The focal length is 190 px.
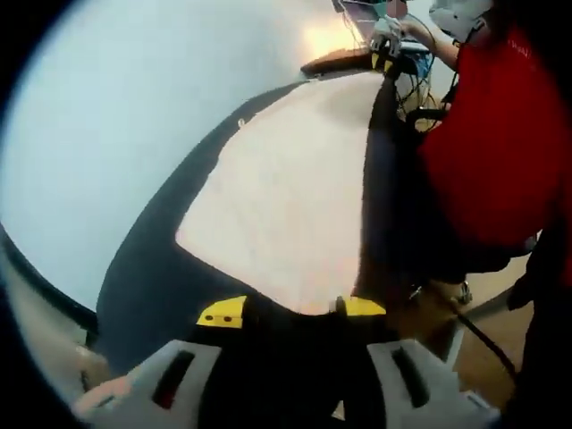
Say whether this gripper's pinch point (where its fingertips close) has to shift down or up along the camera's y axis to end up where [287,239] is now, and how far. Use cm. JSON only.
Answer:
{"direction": "up", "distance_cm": 2.5}

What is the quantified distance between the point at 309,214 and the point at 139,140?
656 mm

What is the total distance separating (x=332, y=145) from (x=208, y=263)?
241mm

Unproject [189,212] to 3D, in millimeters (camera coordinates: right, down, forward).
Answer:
(-189, -4, 321)

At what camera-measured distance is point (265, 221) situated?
0.728 feet

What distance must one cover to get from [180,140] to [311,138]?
0.574 m

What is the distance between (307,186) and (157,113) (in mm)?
662

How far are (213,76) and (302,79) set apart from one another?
31.98 inches

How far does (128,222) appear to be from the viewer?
1.556 ft

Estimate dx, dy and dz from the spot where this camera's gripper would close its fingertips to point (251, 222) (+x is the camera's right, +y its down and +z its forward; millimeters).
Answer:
(-46, -40, 107)

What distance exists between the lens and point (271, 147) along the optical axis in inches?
13.28

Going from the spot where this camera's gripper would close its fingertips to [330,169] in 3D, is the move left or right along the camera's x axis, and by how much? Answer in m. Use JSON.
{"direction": "right", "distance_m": 0.053}

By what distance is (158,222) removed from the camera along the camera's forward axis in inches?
14.73

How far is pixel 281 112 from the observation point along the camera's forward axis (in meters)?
0.448

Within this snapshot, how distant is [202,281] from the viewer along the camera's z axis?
20.7 cm

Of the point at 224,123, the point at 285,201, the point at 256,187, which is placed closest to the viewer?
the point at 285,201

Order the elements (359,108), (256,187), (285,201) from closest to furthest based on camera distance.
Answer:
(285,201) < (256,187) < (359,108)

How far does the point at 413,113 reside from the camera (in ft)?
1.557

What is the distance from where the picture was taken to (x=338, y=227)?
178 mm

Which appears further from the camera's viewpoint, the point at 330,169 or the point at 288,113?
the point at 288,113

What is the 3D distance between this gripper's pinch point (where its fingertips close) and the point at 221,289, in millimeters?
103

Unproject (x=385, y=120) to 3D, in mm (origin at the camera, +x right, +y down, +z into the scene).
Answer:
(163, -162, 267)

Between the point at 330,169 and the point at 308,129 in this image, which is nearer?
the point at 330,169

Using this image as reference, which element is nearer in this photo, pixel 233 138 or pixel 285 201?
pixel 285 201

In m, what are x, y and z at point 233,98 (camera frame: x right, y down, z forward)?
(-0.276, -0.560, 0.766)

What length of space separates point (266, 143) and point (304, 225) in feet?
0.747

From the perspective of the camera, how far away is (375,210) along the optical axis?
0.176 metres
